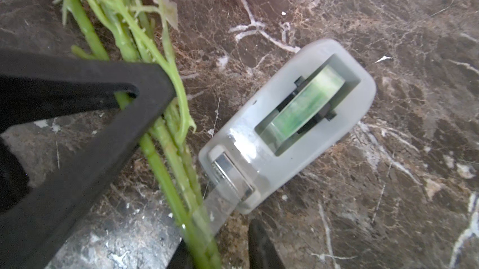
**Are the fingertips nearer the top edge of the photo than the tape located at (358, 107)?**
no

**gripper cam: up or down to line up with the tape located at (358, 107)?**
up

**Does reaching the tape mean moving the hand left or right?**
right

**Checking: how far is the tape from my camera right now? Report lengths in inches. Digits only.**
4.4

